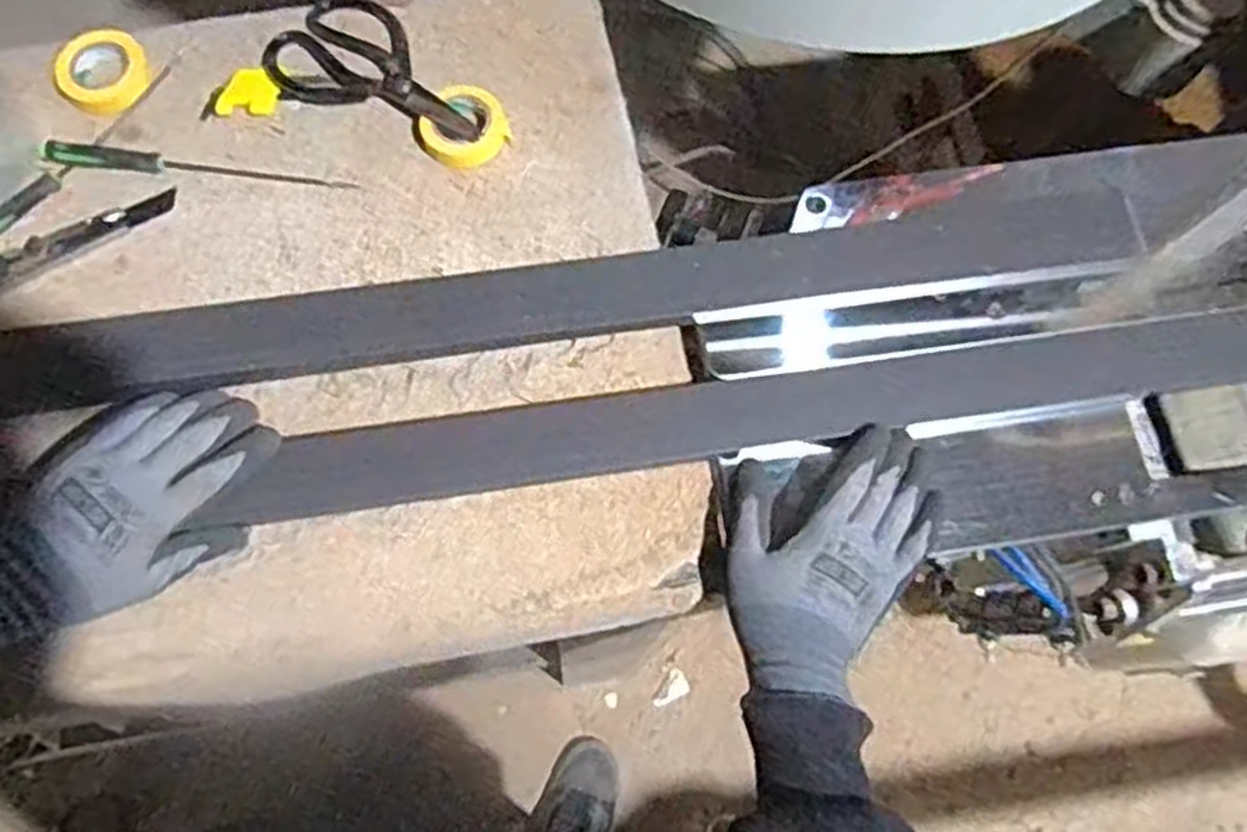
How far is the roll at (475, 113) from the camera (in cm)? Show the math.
Edges: (413, 128), (511, 128)
True span ≈ 7.3 cm
Span in pixels = 511 − 413 = 98 px
Focal length ≈ 930 px
Distance from the camera = focal length × true span / span in pixels = 930 × 7.3 / 98 = 69.3 cm
